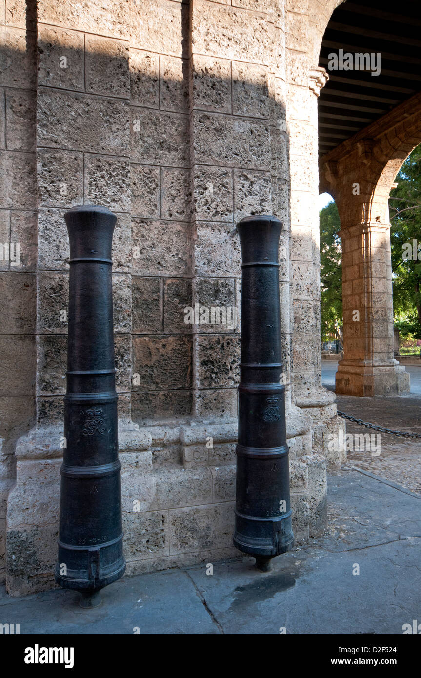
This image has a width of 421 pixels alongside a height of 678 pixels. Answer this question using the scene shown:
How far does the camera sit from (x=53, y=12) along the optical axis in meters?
2.75

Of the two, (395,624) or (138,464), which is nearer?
(395,624)

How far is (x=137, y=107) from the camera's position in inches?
120

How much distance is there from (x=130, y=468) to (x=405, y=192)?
18.9 m

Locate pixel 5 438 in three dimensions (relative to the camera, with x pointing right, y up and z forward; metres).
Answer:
(-1.24, -0.60, 2.80)

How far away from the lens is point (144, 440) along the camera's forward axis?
2.84 metres

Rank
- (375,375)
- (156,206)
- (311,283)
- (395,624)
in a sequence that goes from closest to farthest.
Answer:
(395,624)
(156,206)
(311,283)
(375,375)

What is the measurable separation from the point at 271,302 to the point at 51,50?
199 cm

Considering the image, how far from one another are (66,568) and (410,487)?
133 inches

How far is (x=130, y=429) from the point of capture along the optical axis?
284 cm

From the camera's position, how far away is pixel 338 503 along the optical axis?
3824mm

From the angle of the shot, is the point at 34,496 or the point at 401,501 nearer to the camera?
the point at 34,496

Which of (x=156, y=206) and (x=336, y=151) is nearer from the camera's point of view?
(x=156, y=206)

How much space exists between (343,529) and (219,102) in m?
3.07

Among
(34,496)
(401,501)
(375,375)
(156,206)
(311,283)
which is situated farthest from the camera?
(375,375)

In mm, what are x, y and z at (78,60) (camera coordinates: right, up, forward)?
(-798, 1687, 2812)

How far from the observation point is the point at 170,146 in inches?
123

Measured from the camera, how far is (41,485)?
103 inches

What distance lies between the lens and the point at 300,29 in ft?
14.1

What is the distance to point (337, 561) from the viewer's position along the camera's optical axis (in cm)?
281

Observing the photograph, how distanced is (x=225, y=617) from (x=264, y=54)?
11.4ft

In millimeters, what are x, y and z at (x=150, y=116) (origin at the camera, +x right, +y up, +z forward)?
(-397, 1475, 3074)

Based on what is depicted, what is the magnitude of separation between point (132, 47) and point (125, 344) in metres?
1.93
